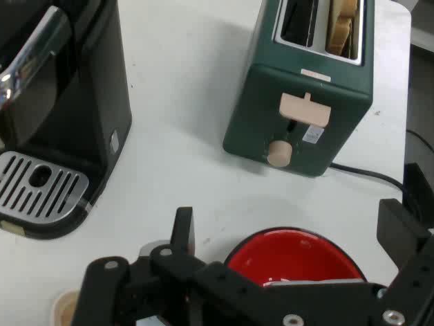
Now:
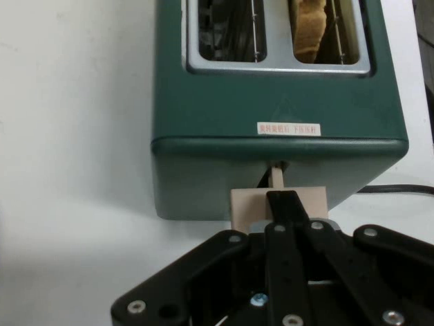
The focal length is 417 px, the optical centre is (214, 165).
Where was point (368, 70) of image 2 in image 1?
[359, 63]
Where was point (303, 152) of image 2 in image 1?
[320, 88]
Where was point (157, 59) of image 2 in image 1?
[260, 35]
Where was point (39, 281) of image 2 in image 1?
[145, 161]
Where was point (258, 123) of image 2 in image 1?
[302, 69]
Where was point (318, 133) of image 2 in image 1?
[329, 81]
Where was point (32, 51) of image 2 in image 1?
[167, 47]
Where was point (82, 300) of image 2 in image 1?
[167, 178]
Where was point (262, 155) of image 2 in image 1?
[300, 84]
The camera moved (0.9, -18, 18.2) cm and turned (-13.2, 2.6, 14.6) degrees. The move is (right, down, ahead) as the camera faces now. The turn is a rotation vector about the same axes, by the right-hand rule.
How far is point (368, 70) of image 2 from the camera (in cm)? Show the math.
In image 1: (359, 63)
Lens distortion: small
Corrected for the turn = (359, 63) rotated by (13.2, -2.6, -14.6) degrees = (306, -79)
Parallax in y = -79 − 70 = -149 px
Pixels from centre = -79 − 165 = -244 px
Depth = (focal length × move down − pixels from centre × move ahead) / parallax = (417 × (-18) − (-244) × 18.2) / (-149) = (-7506 − (-4440.8)) / (-149) = -3065.2 / (-149) = 20.6 cm
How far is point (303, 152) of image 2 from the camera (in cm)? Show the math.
In image 1: (320, 88)
Lens distortion: small
Corrected for the turn = (320, 88) rotated by (13.2, -2.6, -14.6) degrees = (271, -40)
Parallax in y = -40 − 152 = -192 px
Pixels from centre = -40 − 165 = -205 px
Depth = (focal length × move down − pixels from centre × move ahead) / parallax = (417 × (-18) − (-205) × 18.2) / (-192) = (-7506 − (-3731)) / (-192) = -3775 / (-192) = 19.7 cm
